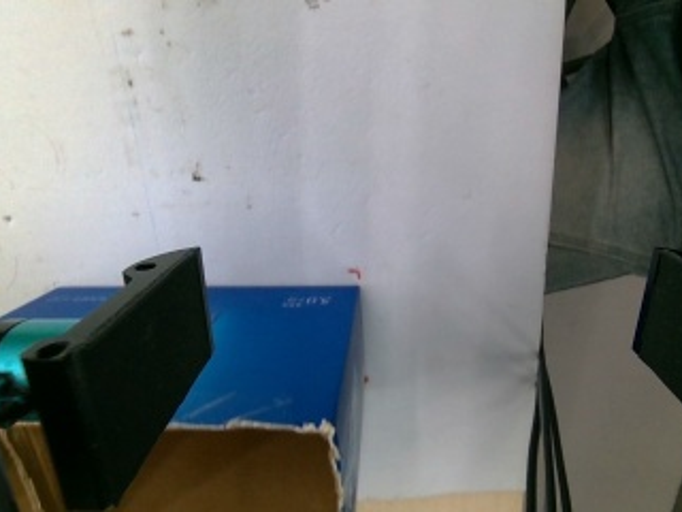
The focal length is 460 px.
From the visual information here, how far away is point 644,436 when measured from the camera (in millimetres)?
1180

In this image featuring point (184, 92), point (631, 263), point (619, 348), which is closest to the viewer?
point (184, 92)

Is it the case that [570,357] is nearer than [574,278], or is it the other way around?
[574,278]

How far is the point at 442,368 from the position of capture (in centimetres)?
37.6

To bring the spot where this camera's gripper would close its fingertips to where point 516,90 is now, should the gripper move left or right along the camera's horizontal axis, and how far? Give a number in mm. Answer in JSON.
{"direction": "right", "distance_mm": 100}

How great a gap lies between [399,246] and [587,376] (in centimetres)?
102.4

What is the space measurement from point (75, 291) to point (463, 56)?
0.34 meters

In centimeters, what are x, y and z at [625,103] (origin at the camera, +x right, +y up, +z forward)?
(24.9, 13.3, 38.2)

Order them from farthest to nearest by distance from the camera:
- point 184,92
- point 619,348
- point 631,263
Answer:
point 619,348, point 631,263, point 184,92

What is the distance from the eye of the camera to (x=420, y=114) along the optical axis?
0.32 meters

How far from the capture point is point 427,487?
415 mm

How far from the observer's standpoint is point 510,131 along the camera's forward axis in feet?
1.02

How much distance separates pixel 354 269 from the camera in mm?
358

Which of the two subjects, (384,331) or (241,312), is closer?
(241,312)

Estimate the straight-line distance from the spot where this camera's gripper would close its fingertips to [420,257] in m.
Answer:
0.24

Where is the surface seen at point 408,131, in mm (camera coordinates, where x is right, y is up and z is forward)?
(47, 87, 320)

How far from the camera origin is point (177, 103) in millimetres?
333

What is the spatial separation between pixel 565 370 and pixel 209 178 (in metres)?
1.08

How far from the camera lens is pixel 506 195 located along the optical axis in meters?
0.33

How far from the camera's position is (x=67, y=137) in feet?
1.15

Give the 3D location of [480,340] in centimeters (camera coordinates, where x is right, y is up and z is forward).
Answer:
(11.3, -6.8, 36.5)

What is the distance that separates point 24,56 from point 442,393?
0.40m

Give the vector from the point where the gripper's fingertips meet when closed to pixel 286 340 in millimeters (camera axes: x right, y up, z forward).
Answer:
(-52, -44, 173)

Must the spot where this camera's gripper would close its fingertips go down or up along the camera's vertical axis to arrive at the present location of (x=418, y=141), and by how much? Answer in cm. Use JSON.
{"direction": "up", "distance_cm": 8.8}

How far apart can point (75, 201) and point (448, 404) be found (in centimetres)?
33.6

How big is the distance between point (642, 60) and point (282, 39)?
30.7cm

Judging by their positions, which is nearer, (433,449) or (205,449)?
(205,449)
